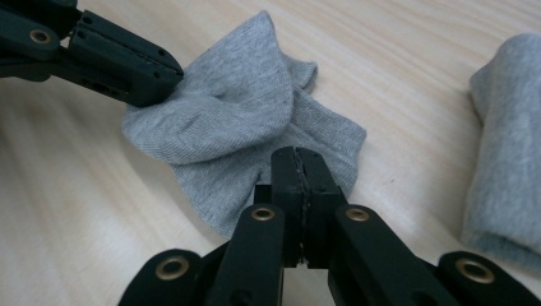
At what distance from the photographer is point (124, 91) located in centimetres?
10.9

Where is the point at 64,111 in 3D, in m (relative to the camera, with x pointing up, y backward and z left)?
(0.021, -0.137, 0.102)

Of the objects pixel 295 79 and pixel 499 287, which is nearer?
pixel 499 287

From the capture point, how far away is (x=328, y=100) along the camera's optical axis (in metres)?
0.135

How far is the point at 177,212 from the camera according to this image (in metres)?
0.114

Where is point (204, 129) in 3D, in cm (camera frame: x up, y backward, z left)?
(0.9, -10.0, 2.3)

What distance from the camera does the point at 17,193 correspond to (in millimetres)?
119

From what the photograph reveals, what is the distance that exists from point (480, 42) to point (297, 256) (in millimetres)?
153

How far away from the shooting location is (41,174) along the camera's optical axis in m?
0.123

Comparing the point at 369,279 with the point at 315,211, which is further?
the point at 315,211

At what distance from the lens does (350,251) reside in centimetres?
6.0

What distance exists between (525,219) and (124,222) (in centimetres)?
13.8

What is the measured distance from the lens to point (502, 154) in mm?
87

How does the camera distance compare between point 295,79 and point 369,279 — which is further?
point 295,79

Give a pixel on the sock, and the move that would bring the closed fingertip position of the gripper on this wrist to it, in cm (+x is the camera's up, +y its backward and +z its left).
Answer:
(236,128), offset (1.7, 1.7, 2.0)

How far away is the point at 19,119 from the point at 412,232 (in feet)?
0.614

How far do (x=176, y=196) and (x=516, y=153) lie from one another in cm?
12.1

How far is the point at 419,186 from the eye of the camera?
11.5 cm
